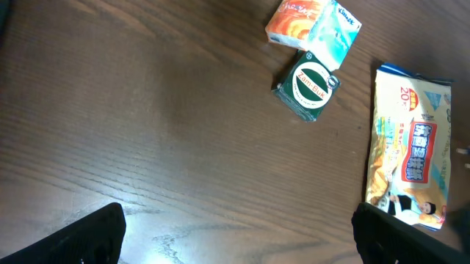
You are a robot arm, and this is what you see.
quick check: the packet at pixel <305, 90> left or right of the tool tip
Right
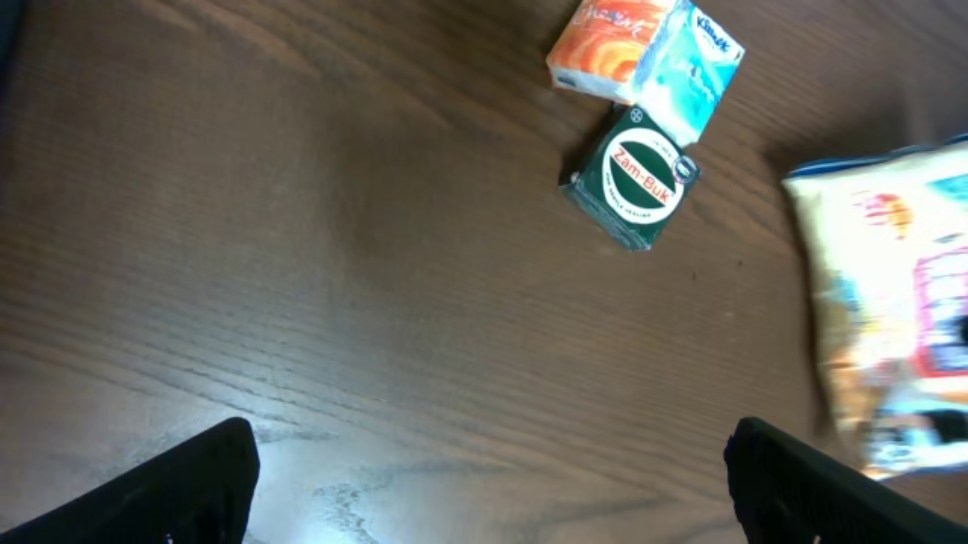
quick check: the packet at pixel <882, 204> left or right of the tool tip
Right
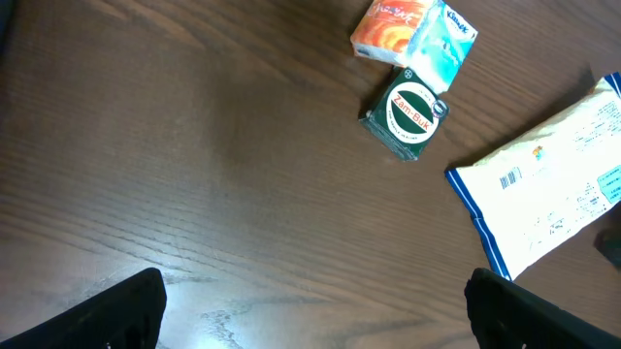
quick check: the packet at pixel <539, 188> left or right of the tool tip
Right
